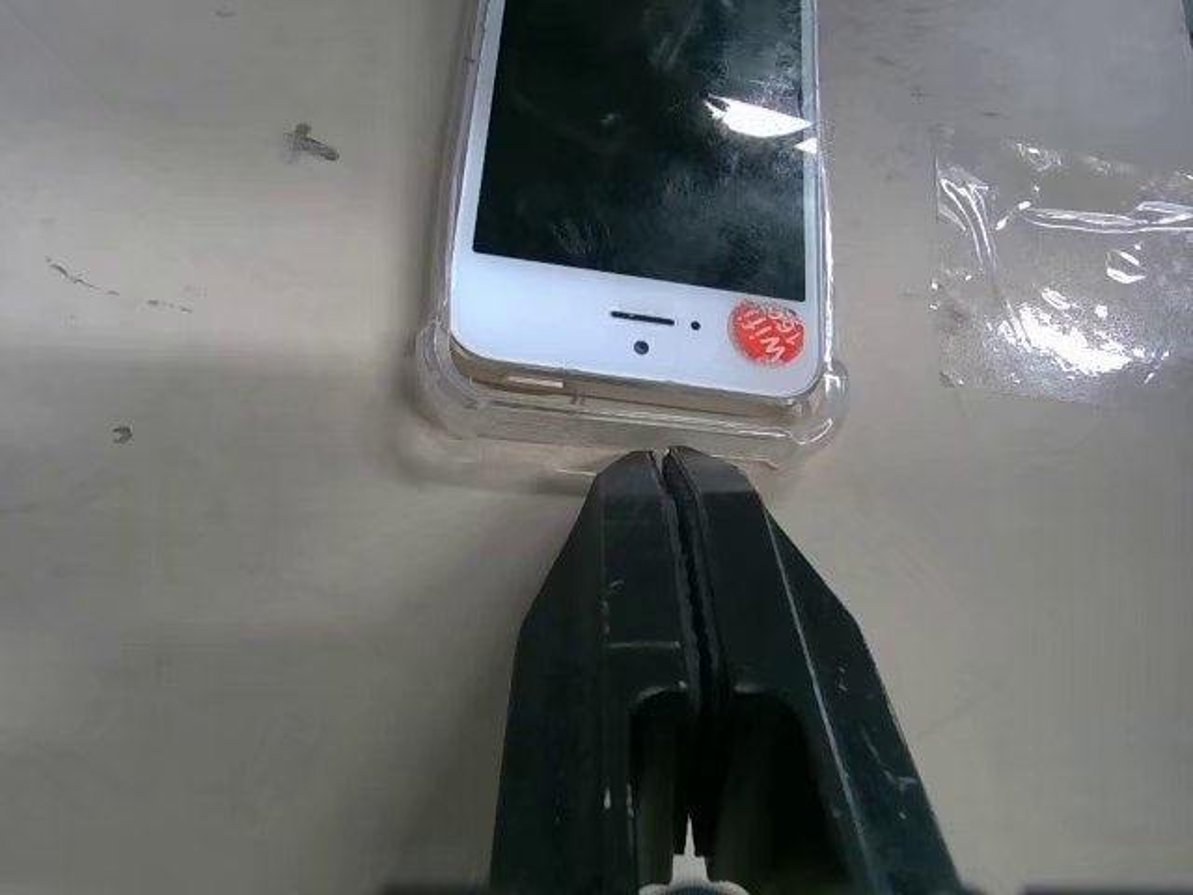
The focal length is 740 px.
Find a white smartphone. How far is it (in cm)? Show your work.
Position in the image: (640, 234)
Edge pixels: (459, 202), (821, 202)
Size in the image = 821 - 459 = 362 px
Real size ≈ 5.5 cm
Distance from the camera = focal length × real size / size in the image = 740 × 5.5 / 362 = 11.2 cm
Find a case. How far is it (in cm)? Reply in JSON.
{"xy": [487, 424], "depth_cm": 10.0}
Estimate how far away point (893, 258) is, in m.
0.125
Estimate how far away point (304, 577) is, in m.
0.093
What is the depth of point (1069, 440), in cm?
12.3
